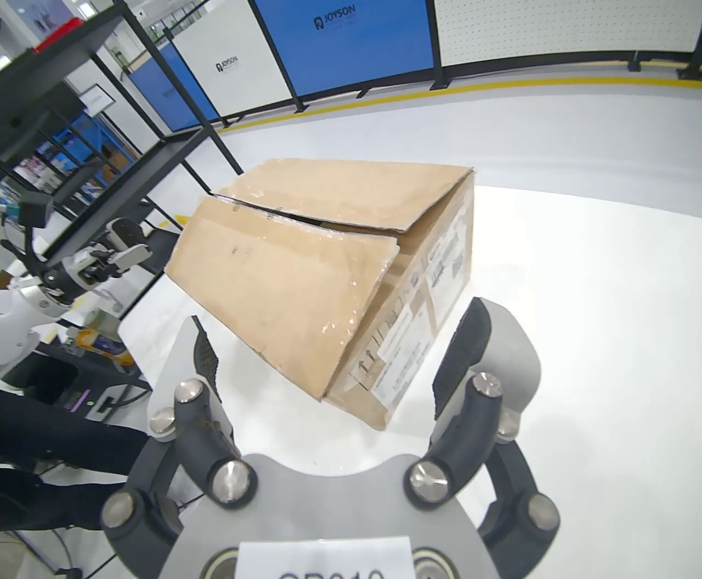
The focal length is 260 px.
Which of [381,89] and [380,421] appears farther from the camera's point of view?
[381,89]

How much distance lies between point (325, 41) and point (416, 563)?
3157 millimetres

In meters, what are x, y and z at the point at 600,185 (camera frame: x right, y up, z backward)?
(1.121, 0.461, -1.066)

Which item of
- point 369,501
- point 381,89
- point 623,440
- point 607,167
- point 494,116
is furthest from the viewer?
point 381,89

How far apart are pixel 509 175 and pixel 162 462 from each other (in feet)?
5.395

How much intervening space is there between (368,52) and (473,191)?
108.37 inches

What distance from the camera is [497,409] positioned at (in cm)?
6.9

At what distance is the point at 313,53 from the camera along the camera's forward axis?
2365 mm

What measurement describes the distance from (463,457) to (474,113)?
2.229 meters

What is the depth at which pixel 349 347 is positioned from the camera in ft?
0.623

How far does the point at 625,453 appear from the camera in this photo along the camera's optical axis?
0.680ft

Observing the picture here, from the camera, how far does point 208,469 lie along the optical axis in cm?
6.1

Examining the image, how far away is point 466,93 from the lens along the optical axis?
1.885 m

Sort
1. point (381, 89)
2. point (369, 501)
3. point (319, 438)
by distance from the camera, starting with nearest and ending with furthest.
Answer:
point (369, 501) < point (319, 438) < point (381, 89)

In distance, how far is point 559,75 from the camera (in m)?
1.617

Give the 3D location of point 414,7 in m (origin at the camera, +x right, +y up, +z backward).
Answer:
(0.526, 2.061, -1.749)

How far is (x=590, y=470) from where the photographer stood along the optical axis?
212 millimetres

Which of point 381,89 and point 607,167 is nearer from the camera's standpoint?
point 607,167

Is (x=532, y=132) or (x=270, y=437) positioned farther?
(x=532, y=132)

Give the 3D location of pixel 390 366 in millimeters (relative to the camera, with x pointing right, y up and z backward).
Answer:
(42, -70, -242)

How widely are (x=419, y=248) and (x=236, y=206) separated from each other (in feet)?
0.786

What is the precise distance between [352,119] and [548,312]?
2.501 meters

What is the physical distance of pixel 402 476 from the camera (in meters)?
0.059
